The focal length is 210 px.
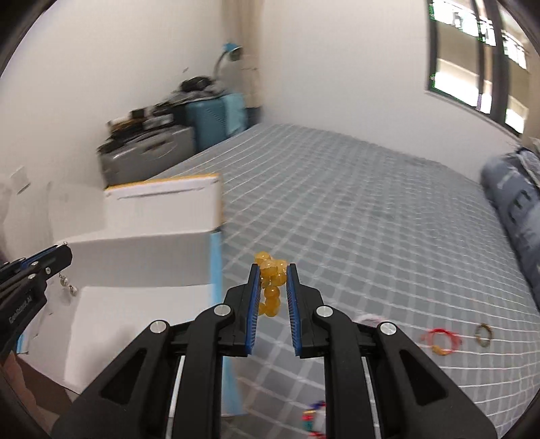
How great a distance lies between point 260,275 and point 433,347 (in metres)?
0.352

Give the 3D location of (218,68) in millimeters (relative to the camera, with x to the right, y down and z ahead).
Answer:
(-379, -992, 1057)

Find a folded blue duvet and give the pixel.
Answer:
(513,209)

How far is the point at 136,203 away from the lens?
1.478 feet

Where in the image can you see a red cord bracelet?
[440, 339]

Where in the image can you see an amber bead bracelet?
(270, 287)

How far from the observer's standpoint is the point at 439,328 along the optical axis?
10.14 inches

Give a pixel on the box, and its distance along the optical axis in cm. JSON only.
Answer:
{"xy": [141, 256], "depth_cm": 27.6}

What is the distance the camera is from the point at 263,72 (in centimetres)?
105.3

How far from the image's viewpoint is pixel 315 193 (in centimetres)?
65.0

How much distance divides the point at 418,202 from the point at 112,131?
1307 millimetres

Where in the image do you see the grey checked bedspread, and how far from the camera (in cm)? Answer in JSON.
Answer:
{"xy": [354, 220], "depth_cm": 54.4}

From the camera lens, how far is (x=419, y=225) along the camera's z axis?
21.13 inches

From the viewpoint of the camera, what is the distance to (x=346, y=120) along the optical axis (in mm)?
1011

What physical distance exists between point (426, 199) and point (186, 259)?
32.70 inches

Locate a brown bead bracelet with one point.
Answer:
[483, 334]

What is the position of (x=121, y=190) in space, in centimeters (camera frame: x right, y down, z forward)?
(-41.1, -7.8, 43.7)

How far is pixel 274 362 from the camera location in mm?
240

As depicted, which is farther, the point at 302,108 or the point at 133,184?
the point at 302,108

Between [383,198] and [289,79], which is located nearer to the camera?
[383,198]

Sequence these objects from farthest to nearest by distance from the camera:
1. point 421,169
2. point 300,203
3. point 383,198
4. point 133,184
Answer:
point 421,169 > point 383,198 > point 300,203 > point 133,184

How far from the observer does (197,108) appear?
2.815 ft

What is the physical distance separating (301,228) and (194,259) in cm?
27.4
